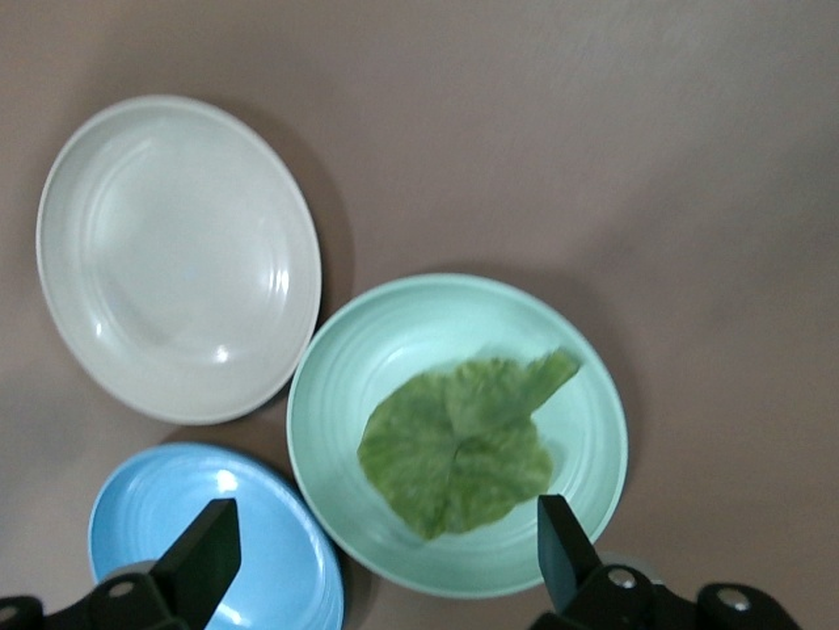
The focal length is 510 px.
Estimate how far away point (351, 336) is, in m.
0.291
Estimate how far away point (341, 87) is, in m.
0.292
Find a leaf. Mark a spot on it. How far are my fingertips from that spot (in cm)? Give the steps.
Where the fingertips would meet: pixel (389, 502), depth ≈ 16.4 cm
Leaf: pixel (458, 441), depth ≈ 28.6 cm
Forward = object depth − fingertip depth = 28.6 − 16.4 = 12.2 cm
Right of the fingertips ≈ 3.1 cm
Down from the fingertips ≈ 1.0 cm
Total distance = √(forward² + right² + down²) = √(12.2² + 3.1² + 1.0²) = 12.6 cm
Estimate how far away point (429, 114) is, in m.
0.284
